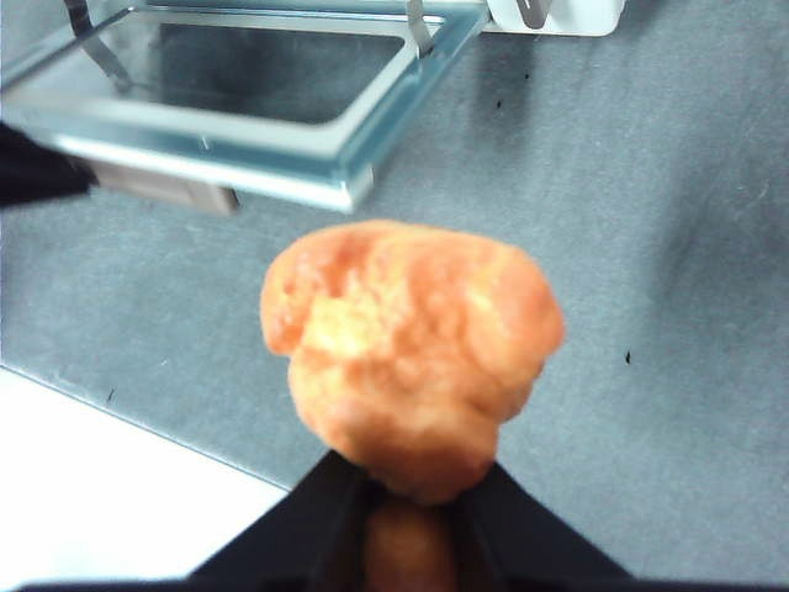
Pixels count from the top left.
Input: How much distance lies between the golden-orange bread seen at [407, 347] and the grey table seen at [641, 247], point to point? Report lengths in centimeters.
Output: 24.1 centimetres
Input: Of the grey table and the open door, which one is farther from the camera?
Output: The grey table
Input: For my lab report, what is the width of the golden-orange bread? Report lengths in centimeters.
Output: 5.1 centimetres
